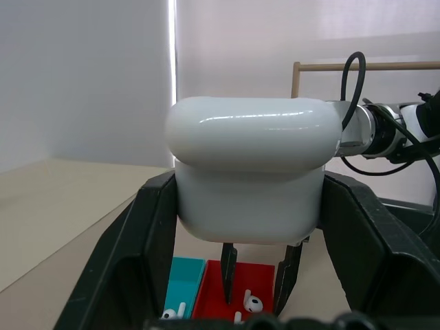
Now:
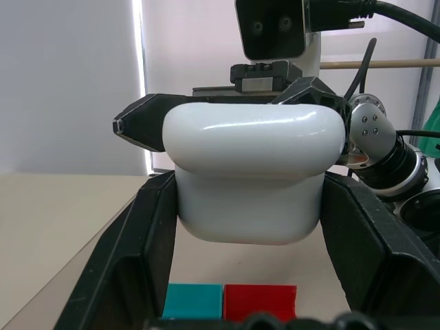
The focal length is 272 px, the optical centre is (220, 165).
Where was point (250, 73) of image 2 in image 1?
moved
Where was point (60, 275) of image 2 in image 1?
[74, 242]
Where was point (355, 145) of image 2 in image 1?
hidden
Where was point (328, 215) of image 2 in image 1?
on the gripper
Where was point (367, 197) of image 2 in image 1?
on the gripper
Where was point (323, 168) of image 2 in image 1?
on the gripper
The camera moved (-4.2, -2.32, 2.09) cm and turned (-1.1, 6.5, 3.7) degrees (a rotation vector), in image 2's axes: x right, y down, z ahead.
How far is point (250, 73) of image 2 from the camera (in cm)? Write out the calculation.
Match in image 1: it moved, so can't triangulate
Estimated depth: about 16.0 cm
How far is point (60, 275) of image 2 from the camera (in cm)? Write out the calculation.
Match in image 1: (74, 242)
Lens distortion: small
Corrected for the turn = (74, 242) rotated by (1.1, -6.5, -3.7) degrees = (38, 252)
Shift in y = 252 - 275 = -23 px
Pixels from centre = 252 - 165 = 87 px
Depth = (focal length * move down - pixels from centre * move ahead) / shift = (272 * (-2.32) - 87 * 2.09) / (-23) = (-631.04 - 181.83) / (-23) = -812.87 / (-23) = 35.3 cm
